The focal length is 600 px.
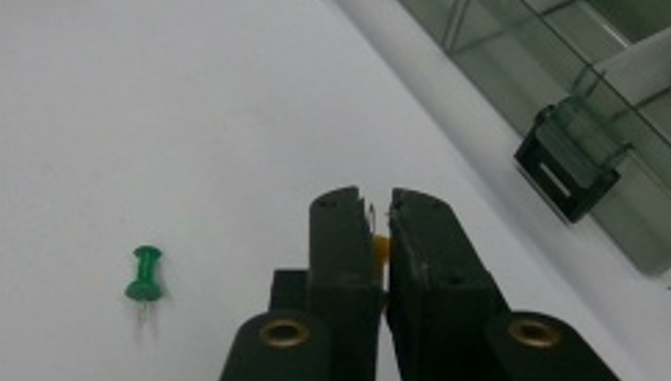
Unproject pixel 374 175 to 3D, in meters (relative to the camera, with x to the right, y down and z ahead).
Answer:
(0.012, -0.005, 0.183)

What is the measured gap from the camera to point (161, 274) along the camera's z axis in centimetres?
16.1

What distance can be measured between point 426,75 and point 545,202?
5.8cm

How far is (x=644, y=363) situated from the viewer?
0.16 metres

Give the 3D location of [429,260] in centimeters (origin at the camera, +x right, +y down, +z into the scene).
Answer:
(1.3, 1.0, 8.1)

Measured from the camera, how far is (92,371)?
0.15 m

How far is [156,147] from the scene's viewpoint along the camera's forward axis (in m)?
0.18

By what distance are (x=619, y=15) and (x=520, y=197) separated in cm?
8.7

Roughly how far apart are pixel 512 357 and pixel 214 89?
5.86 inches

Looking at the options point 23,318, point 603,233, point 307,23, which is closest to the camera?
point 23,318

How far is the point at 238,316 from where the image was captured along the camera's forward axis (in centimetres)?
15.7

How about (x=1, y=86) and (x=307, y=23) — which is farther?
(x=307, y=23)

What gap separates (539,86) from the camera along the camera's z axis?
172 millimetres

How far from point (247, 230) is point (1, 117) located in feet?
0.28

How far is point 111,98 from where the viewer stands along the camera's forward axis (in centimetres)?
18.9

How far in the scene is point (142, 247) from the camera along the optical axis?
158 millimetres
